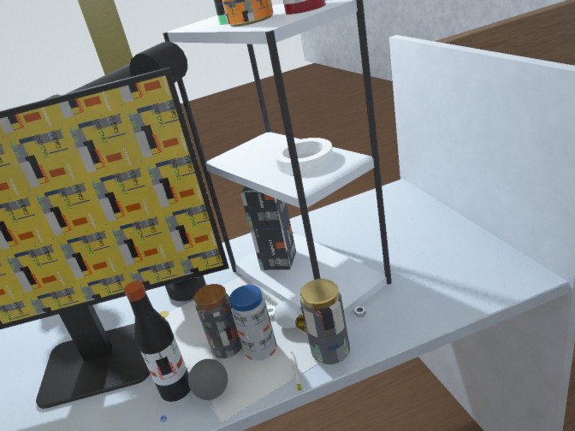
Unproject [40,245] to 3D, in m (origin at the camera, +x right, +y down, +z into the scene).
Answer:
(-0.420, 0.052, 0.807)

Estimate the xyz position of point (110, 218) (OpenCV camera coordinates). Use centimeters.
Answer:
(-29.9, 0.5, 81.1)

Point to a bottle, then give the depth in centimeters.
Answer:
[157,345], 77.6 centimeters

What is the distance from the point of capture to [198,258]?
2.893ft

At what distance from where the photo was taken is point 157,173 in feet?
2.595

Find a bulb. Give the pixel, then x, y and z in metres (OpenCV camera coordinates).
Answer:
(289, 315), at (0.003, 0.187, 0.914)

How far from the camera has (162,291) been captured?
3.689 ft

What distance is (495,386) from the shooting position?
4.250 feet

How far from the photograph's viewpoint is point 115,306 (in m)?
1.105

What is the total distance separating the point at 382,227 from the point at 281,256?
0.775ft

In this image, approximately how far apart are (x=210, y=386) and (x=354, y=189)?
2124mm

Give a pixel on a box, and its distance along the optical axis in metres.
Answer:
[269, 230], 1.032 metres

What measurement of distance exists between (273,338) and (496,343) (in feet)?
2.074

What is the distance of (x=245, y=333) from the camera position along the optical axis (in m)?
0.849

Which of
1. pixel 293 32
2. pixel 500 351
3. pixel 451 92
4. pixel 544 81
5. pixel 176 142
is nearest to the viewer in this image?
pixel 293 32

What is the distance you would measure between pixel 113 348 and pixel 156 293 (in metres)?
0.182

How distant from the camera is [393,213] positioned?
4.055ft

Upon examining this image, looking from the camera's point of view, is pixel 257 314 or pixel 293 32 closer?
pixel 293 32

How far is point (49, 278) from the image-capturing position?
83.8 centimetres

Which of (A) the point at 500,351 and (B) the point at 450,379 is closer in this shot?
(A) the point at 500,351

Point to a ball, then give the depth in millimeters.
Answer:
(208, 379), 792 millimeters
